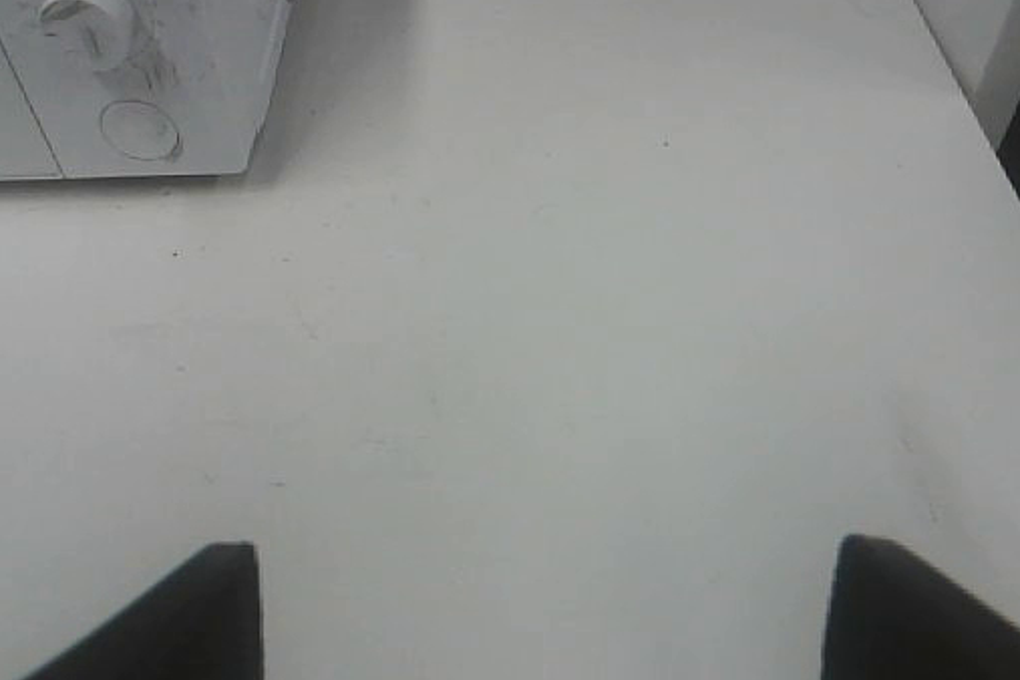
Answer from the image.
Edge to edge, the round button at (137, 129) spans 3.5 cm.
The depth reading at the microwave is 43.4 cm.
